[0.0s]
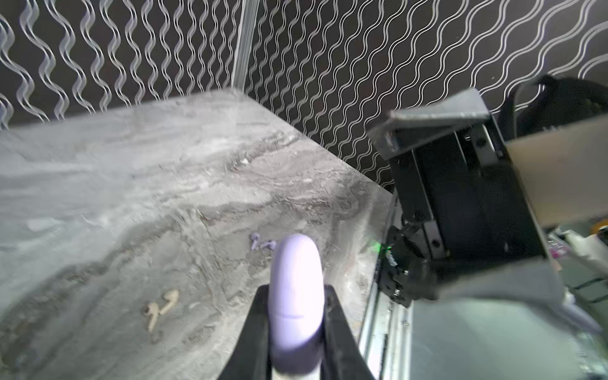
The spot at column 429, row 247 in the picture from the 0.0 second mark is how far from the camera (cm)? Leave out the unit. 15.3
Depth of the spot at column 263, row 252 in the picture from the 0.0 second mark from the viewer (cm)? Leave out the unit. 40.5
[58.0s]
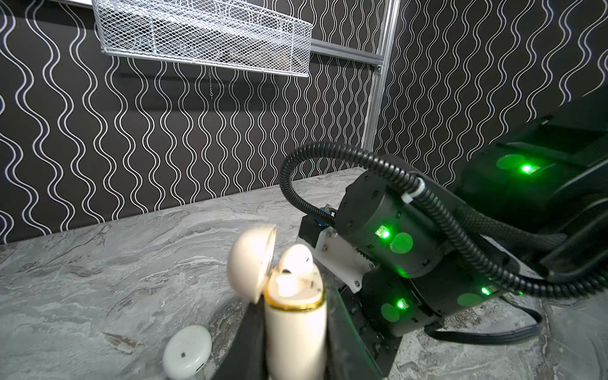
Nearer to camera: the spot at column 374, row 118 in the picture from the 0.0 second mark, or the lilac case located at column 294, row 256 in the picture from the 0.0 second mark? lilac case located at column 294, row 256 in the picture from the 0.0 second mark
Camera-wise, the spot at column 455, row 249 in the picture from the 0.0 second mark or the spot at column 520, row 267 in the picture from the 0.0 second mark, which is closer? spot at column 520, row 267 in the picture from the 0.0 second mark
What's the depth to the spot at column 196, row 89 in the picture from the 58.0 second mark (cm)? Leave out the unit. 51.8
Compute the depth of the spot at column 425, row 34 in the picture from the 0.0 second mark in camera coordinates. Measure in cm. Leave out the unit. 54.2
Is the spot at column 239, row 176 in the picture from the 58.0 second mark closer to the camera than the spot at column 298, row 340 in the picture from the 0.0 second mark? no
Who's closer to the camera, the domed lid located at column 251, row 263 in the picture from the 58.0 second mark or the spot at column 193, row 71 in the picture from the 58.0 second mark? domed lid located at column 251, row 263 in the picture from the 58.0 second mark
